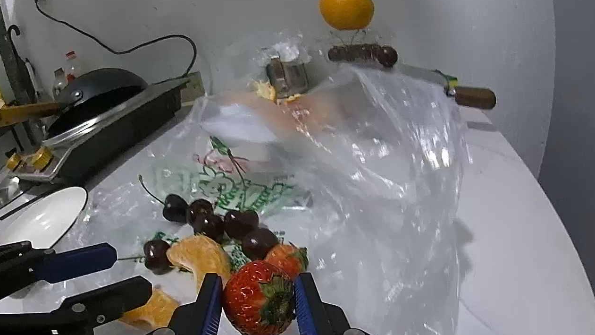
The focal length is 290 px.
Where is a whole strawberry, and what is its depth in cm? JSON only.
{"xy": [257, 303], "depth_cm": 10.7}
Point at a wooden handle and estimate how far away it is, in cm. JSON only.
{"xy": [482, 98], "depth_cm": 26.8}
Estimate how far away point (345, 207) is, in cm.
21.2
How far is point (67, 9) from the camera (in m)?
0.666
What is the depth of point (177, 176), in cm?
29.5
